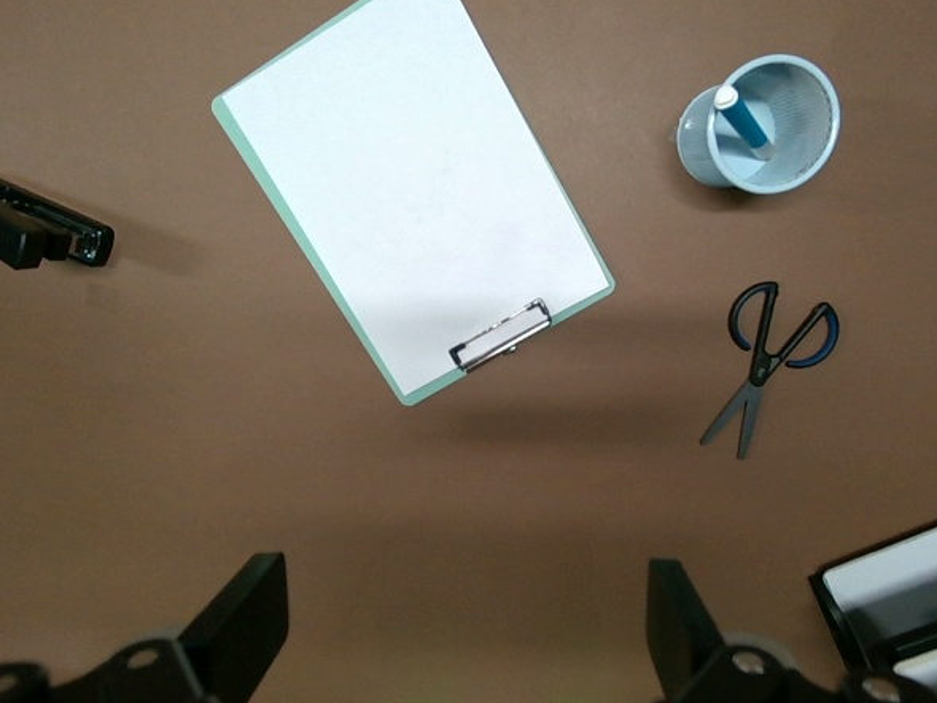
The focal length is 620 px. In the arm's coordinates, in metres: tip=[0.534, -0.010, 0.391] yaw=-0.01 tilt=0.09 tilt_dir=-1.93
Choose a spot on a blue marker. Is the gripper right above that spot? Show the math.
Blue marker: pixel (742, 123)
Going straight down, the gripper lands at: (509, 330)
Error right in the picture ≈ 0.168 m
Error up in the picture ≈ 0.161 m
Picture right, in the arm's axes = (cos(yaw), sin(yaw)) = (cos(-0.01), sin(-0.01)) = (1.000, -0.010)
Picture up, in the arm's axes = (-sin(yaw), cos(yaw)) = (0.010, 1.000)
Move = error right × picture right + error up × picture up = 0.168 × (1.000, -0.010) + 0.161 × (0.010, 1.000) = (0.170, 0.159) m
Target = tip + move = (0.534, -0.010) + (0.170, 0.159) = (0.704, 0.149) m
Length of the move = √(0.170² + 0.159²) = 0.233 m
Lined up (within 0.02 m)? 0.233 ≥ 0.02, so no
